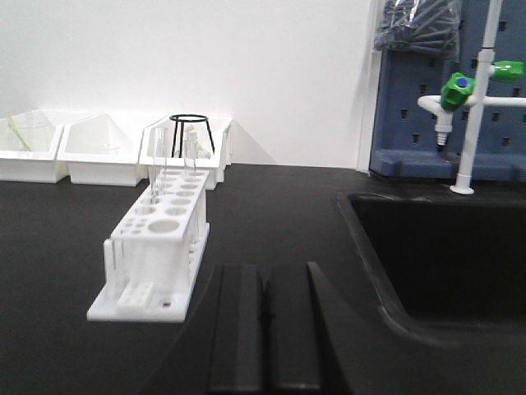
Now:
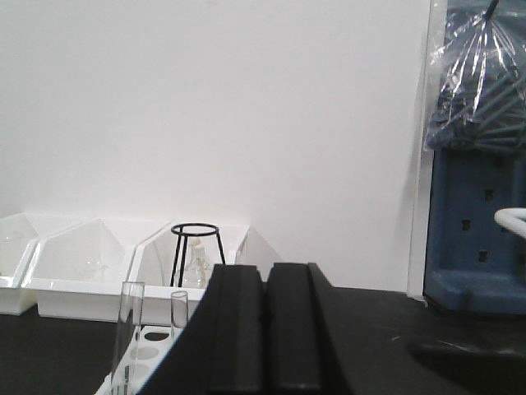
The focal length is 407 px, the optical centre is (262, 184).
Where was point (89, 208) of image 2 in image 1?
[96, 104]
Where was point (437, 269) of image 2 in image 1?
[380, 149]
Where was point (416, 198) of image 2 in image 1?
[366, 93]
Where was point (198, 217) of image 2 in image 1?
[189, 112]
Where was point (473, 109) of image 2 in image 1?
[411, 16]
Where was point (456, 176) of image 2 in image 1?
[398, 73]
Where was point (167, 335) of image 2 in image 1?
[181, 172]
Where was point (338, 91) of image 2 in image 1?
[305, 0]
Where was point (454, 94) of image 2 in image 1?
[397, 4]
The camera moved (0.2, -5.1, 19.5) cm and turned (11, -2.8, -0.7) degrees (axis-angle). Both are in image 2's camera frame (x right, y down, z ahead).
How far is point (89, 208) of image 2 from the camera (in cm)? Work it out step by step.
In image 1: (96, 104)
Lens distortion: small
Without the rotation = (96, 104) rotated by (-11, 2.8, 0.7) degrees = (122, 182)
Disparity in x = 122 − 89 = 33 px
Pixels from centre = 122 − 262 = -140 px
Depth = (focal length × move right − pixels from centre × move ahead) / disparity = (407 × 0.2 − (-140) × 19.5) / 33 = (81.4 − (-2730)) / 33 = 2811.4 / 33 = 85.2 cm
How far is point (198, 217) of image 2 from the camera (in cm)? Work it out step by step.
In image 1: (189, 112)
Lens distortion: small
Without the rotation = (189, 112) rotated by (-11, 2.8, 0.7) degrees = (211, 190)
Disparity in y = 190 − 217 = -27 px
Pixels from centre = 190 − 184 = 6 px
Depth = (focal length × move down − pixels from centre × move ahead) / disparity = (407 × (-5.1) − 6 × 19.5) / (-27) = (-2075.7 − 117) / (-27) = -2192.7 / (-27) = 81.2 cm
